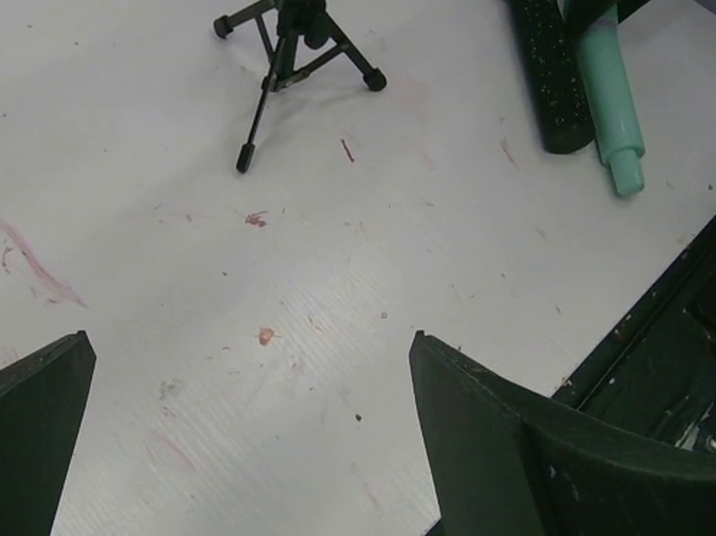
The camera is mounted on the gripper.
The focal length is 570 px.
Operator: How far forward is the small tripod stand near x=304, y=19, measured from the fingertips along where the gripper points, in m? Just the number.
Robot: 0.31
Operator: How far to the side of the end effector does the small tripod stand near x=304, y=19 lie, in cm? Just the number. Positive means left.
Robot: -3
